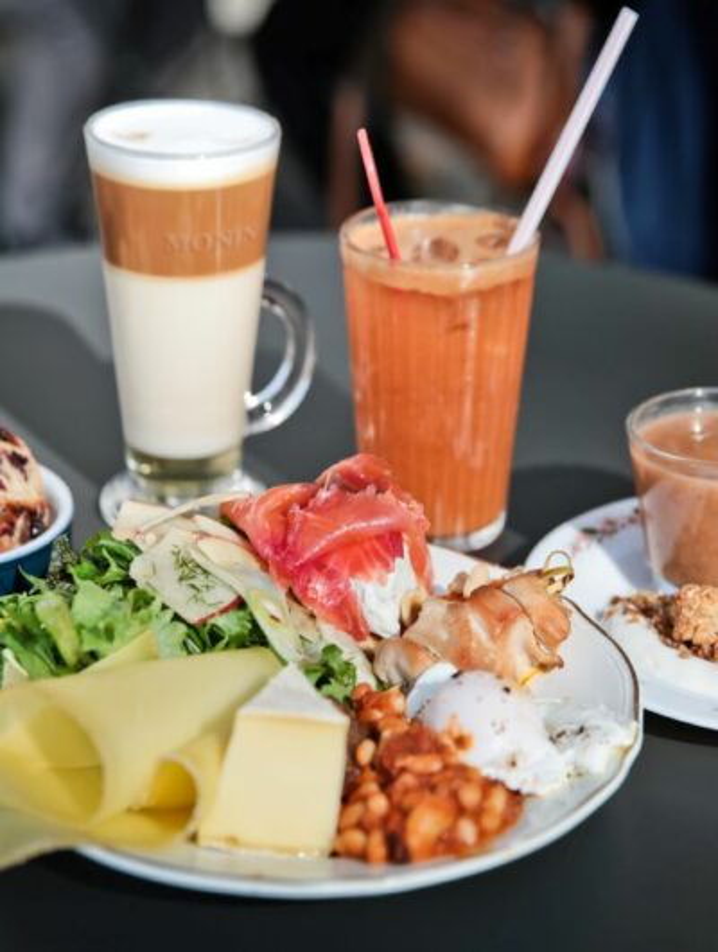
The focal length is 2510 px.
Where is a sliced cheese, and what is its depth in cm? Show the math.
Location: (280, 771)
Edge pixels: (259, 848), (307, 681)
Apparent size = sqrt((307 - 259)^2 + (848 - 681)^2) = 174 px
True size: about 5.3 cm
Distance from the camera = focal length * true size / apparent size = 2510 * 5.3 / 174 = 76.5 cm
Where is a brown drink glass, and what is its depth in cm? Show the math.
Location: (440, 356)
Edge pixels: (426, 202), (458, 546)
Apparent size = sqrt((458 - 426)^2 + (546 - 202)^2) = 345 px
True size: about 13.8 cm
Distance from the camera = focal length * true size / apparent size = 2510 * 13.8 / 345 = 100.4 cm
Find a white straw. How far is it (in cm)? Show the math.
Location: (573, 130)
Edge pixels: (512, 254), (630, 9)
Apparent size = sqrt((630 - 512)^2 + (254 - 9)^2) = 272 px
True size: about 10.3 cm
Distance from the camera = focal length * true size / apparent size = 2510 * 10.3 / 272 = 95.0 cm
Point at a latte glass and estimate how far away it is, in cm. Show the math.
Location: (189, 290)
Edge pixels: (182, 103), (200, 494)
Apparent size = sqrt((200 - 182)^2 + (494 - 103)^2) = 391 px
True size: about 15.6 cm
Distance from the camera = focal length * true size / apparent size = 2510 * 15.6 / 391 = 100.1 cm
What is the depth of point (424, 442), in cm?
100.3
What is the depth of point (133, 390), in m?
1.016
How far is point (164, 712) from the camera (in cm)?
77.9
